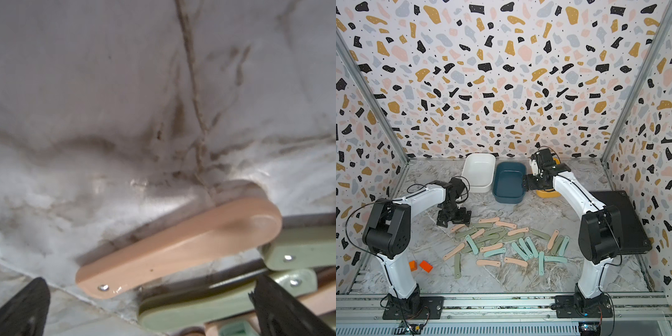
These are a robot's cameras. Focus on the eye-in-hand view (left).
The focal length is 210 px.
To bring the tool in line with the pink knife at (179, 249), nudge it right.
